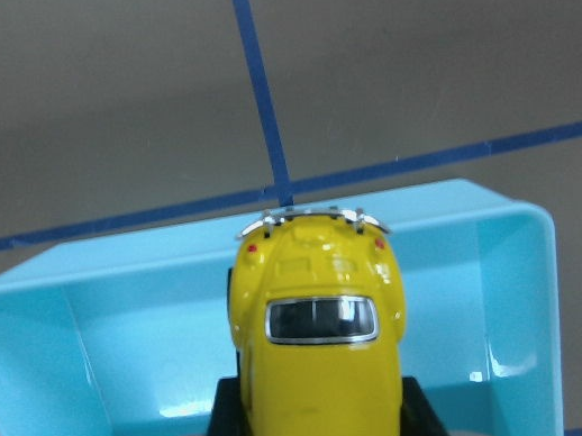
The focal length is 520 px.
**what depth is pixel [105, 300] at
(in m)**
Depth: 0.389 m.

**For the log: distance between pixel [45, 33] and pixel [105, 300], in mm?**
Around 191 mm.

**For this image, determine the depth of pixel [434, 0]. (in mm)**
319 mm from the camera.

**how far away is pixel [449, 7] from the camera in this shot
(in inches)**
Approximately 12.6 in.

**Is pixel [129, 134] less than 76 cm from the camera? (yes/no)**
Yes

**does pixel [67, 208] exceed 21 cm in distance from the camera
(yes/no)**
Yes

